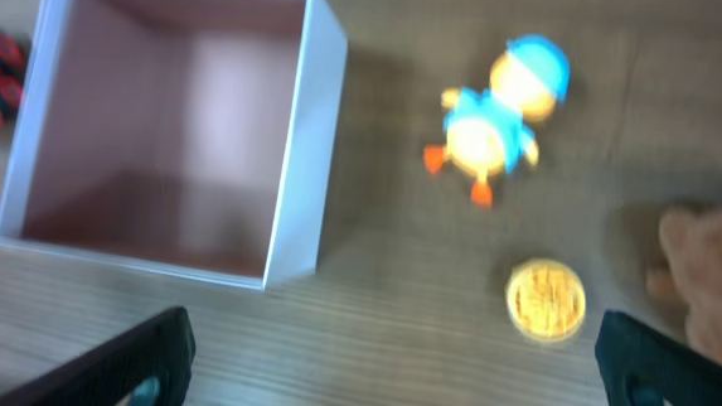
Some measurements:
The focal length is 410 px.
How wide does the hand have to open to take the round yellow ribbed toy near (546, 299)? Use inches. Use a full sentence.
The round yellow ribbed toy near (546, 299) is approximately 2.0 in in width.

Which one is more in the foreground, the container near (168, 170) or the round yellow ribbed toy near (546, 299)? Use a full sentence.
When the container near (168, 170) and the round yellow ribbed toy near (546, 299) are compared by distance to the camera, the closer is the round yellow ribbed toy.

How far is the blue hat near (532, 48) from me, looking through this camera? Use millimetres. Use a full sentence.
From where the picture was taken, the blue hat near (532, 48) is about 277 mm away.

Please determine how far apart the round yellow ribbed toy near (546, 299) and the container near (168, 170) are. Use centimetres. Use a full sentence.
The 3D distance between the round yellow ribbed toy near (546, 299) and the container near (168, 170) comes to 31.9 cm.

